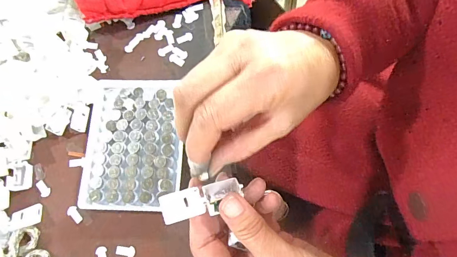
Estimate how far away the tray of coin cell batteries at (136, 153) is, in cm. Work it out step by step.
Edge pixels: (129, 80), (129, 210)
Physical size: about 12.7 cm
Size in the image = 210 - 80 = 130 px
Focal length: about 330 px
Distance from the camera = focal length * physical size / size in the image = 330 * 12.7 / 130 = 32.2 cm
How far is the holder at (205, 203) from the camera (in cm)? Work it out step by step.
Edge pixels: (160, 211), (242, 191)
Physical size: about 5.8 cm
Size in the image = sqrt((242 - 160)^2 + (211 - 191)^2) = 84 px
Distance from the camera = focal length * physical size / size in the image = 330 * 5.8 / 84 = 22.8 cm
